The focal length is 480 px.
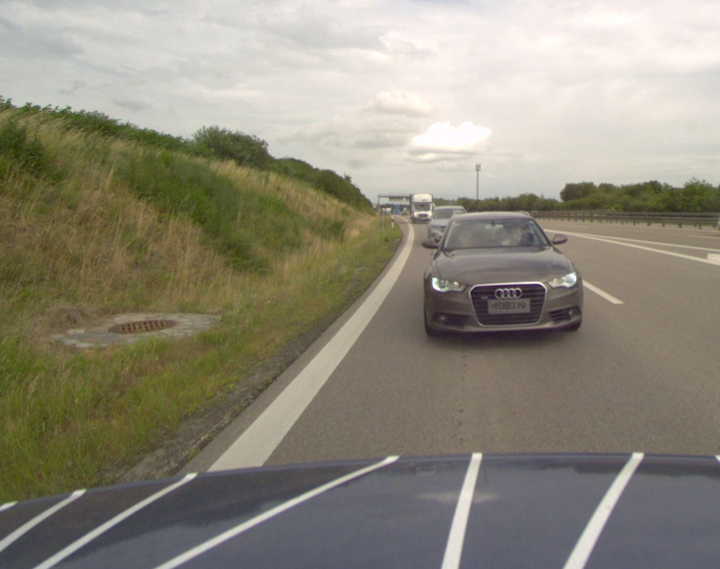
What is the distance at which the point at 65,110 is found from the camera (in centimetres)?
2776

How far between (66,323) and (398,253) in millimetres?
11187

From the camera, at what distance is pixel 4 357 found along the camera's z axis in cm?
638

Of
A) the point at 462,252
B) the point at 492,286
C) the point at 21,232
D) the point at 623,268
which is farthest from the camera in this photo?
the point at 623,268

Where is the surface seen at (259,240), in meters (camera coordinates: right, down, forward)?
(-3.21, -1.61, 18.04)

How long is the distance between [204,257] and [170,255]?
1.27 meters

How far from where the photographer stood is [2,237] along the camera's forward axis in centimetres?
982

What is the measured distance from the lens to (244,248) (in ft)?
47.8

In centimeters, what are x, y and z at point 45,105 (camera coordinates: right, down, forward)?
(-1616, -983, 2943)

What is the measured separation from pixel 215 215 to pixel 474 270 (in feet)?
42.8

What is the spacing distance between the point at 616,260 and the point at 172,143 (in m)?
33.7

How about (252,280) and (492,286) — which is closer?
(492,286)

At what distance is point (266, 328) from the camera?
23.9ft

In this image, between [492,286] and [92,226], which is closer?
[492,286]

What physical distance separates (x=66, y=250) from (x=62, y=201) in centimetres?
210

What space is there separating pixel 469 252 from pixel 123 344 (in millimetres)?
4811

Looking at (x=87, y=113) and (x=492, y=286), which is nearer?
(x=492, y=286)

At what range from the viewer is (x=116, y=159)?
56.7 feet

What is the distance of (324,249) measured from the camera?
870 inches

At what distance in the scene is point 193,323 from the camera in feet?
28.2

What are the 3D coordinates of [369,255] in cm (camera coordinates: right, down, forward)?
(54, -106, 1737)

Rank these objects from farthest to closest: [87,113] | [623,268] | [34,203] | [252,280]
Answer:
1. [87,113]
2. [252,280]
3. [34,203]
4. [623,268]

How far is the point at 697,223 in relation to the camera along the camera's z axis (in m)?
20.0
